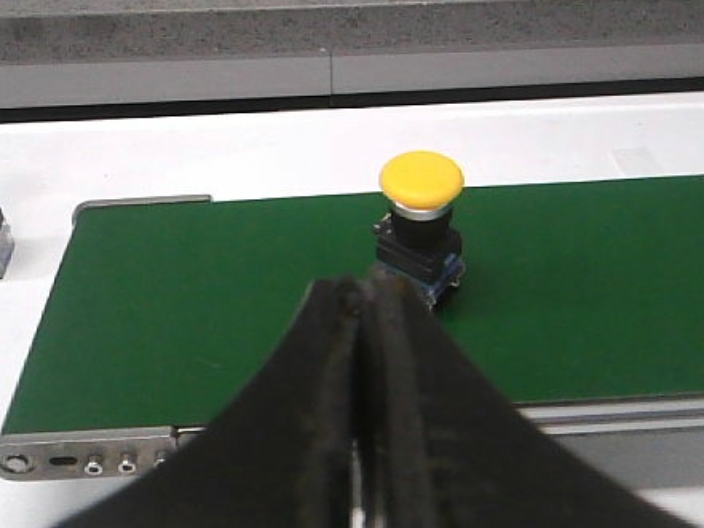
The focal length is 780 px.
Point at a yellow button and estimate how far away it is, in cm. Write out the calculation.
Pixel: (419, 177)
Edges: (380, 181), (463, 181)
Apparent size = 463 − 380 = 83 px
True size ≈ 3.7 cm
Distance = focal length × true size / apparent size = 780 × 3.7 / 83 = 34.8 cm
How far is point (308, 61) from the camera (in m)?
0.63
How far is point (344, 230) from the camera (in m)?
0.44
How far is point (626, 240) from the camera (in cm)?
42.5
